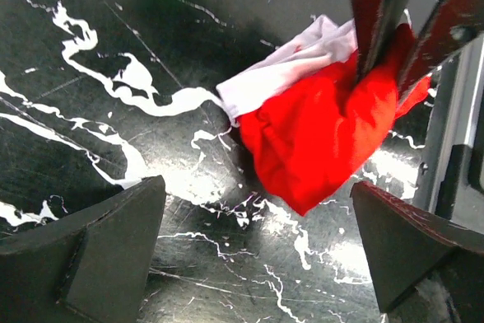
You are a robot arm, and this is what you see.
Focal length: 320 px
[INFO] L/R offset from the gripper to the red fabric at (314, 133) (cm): 2.5 right
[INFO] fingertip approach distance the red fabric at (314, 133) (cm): 2.0
